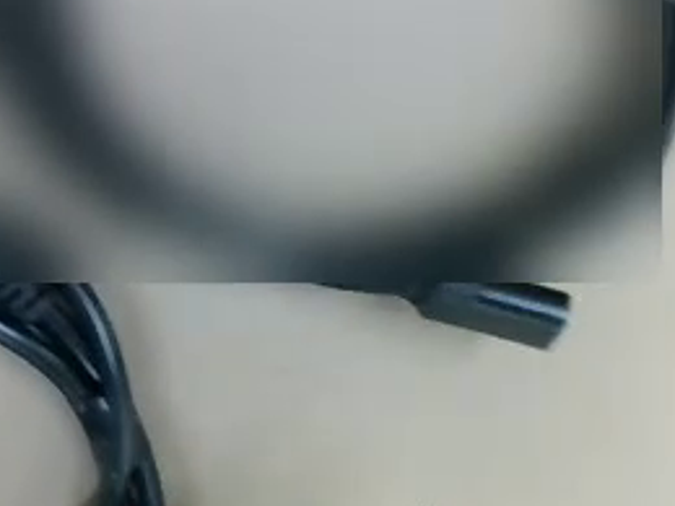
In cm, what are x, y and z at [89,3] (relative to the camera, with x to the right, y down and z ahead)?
(-5.5, -5.8, 20.6)

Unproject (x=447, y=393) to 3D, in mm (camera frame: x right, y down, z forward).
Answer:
(29, 36, 242)

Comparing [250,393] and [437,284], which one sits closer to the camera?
[437,284]

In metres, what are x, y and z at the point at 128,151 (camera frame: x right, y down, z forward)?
(-0.047, -0.024, 0.211)

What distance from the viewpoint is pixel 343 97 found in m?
0.222

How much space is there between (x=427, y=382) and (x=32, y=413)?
10.0cm

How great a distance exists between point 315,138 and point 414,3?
0.133 feet

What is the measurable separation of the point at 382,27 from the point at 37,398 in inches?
4.85

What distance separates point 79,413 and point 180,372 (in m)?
0.028

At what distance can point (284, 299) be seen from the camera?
0.229 m

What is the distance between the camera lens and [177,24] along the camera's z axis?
211 mm

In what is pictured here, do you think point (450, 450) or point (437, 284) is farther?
point (450, 450)

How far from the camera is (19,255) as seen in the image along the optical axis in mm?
209

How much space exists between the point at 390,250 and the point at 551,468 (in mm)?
84

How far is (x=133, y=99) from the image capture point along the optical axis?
0.698ft

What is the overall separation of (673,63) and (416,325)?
9.3 cm

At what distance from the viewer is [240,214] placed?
0.222 meters

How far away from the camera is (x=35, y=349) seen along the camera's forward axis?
0.674 feet

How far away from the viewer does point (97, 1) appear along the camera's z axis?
8.13 inches

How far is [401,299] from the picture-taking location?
0.770 feet
